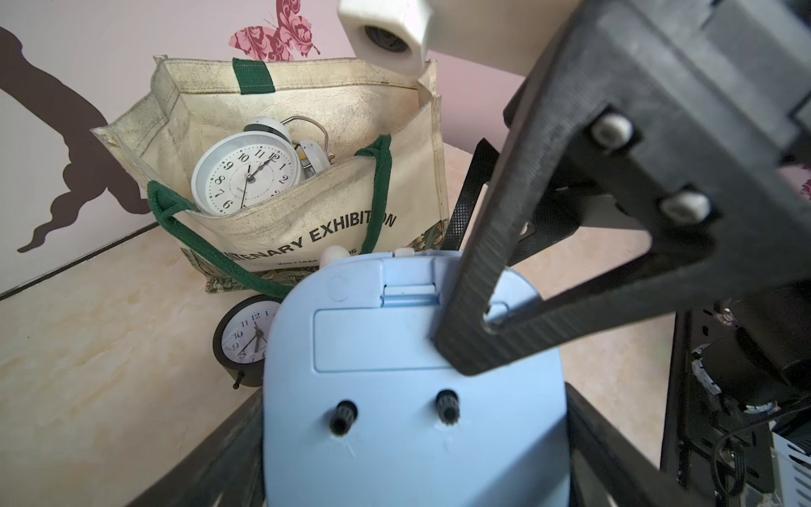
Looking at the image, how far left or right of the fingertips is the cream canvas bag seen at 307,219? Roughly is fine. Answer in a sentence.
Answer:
The horizontal offset in the image from the tool tip to the cream canvas bag seen at 307,219 is 9cm left.
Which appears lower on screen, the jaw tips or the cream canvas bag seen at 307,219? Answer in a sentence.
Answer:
In the image, the jaw tips appear lower than the cream canvas bag seen at 307,219.
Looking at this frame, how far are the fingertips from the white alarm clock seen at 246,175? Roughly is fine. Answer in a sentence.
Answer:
The white alarm clock seen at 246,175 sits 27cm from the gripper's fingertips.
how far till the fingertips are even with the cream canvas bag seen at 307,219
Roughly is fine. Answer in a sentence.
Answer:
Looking down the gripper's axis, the fingertips are behind the cream canvas bag seen at 307,219 by 16cm.
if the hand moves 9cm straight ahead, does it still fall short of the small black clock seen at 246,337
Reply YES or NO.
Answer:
YES
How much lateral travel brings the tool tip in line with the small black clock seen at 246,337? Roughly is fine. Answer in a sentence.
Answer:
Lining my fingers up with the small black clock seen at 246,337 takes a sideways move of 18cm left.
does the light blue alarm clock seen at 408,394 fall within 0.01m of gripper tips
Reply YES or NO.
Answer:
NO
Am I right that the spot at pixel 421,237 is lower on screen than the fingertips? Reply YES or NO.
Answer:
NO.
